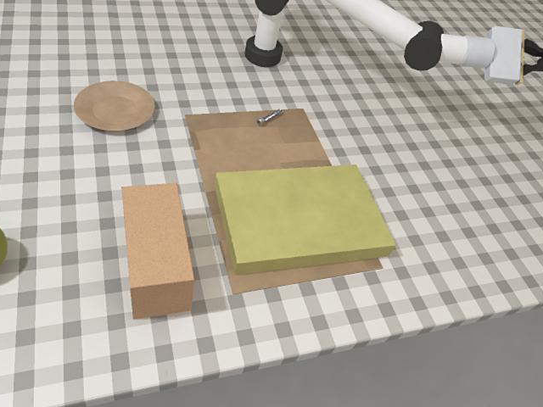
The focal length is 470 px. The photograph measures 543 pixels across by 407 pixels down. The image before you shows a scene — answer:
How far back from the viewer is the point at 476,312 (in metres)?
0.738

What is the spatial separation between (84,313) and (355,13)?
2.282ft

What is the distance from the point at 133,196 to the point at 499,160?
75.9 cm

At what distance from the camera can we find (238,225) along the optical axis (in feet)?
2.351

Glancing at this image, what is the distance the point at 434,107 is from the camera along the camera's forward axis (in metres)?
1.080

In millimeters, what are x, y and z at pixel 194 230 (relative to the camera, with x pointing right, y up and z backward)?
(-122, -42, -740)

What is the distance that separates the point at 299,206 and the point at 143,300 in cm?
29.5

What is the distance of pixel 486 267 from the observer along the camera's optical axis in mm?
801

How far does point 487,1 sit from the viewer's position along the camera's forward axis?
1518 millimetres

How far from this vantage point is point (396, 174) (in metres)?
0.911

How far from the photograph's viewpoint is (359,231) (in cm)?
75.3

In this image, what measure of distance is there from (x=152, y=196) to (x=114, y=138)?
23.6 cm

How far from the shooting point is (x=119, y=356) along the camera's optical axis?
59.3 centimetres

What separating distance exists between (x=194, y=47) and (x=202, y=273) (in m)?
0.593

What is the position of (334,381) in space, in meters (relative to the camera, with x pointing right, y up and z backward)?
(0.187, -0.527, -1.391)

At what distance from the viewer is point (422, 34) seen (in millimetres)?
846

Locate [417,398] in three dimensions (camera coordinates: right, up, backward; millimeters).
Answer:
(433, -582, -1404)

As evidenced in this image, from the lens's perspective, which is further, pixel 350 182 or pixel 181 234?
pixel 350 182

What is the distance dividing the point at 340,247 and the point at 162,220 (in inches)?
10.82
